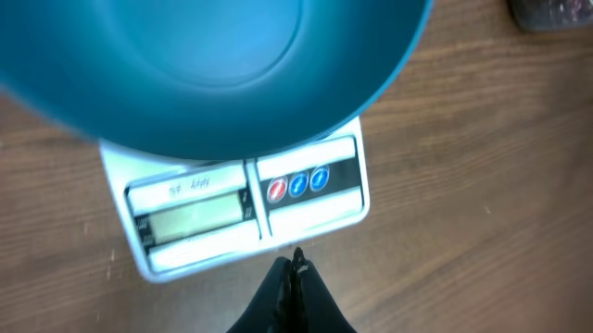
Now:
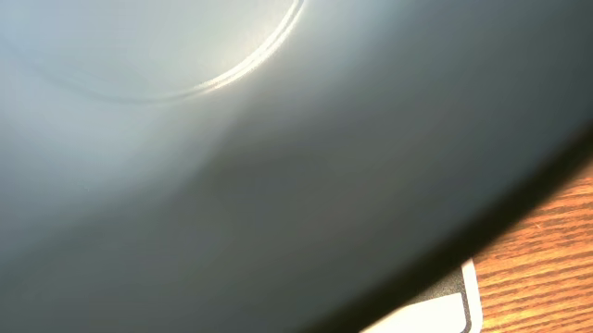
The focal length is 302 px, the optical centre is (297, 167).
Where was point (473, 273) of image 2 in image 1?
[366, 180]
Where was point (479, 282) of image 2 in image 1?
[370, 190]
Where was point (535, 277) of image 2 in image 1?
[397, 187]
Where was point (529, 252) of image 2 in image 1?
[395, 175]
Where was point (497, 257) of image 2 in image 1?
[380, 177]
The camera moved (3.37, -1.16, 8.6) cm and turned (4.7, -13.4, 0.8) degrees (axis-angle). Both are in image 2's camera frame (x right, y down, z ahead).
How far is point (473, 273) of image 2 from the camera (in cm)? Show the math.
Match in image 1: (366, 180)
Lens distortion: small
With the camera's turn undone = (366, 180) rotated by (-4.7, 13.4, -0.8) degrees = (447, 206)
Disparity in y = 206 - 273 = -67 px
Pixels from centre = 206 - 167 = 39 px
Depth = (focal length * move down - pixels from centre * move ahead) / disparity = (302 * (-1.16) - 39 * 8.6) / (-67) = (-350.32 - 335.4) / (-67) = -685.72 / (-67) = 10.2 cm
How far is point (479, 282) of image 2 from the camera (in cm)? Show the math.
Match in image 1: (370, 190)
Lens distortion: small
With the camera's turn undone = (370, 190) rotated by (-4.7, 13.4, -0.8) degrees = (453, 217)
Disparity in y = 217 - 282 = -65 px
Pixels from centre = 217 - 167 = 50 px
Depth = (focal length * move down - pixels from centre * move ahead) / disparity = (302 * (-1.16) - 50 * 8.6) / (-65) = (-350.32 - 430) / (-65) = -780.32 / (-65) = 12.0 cm
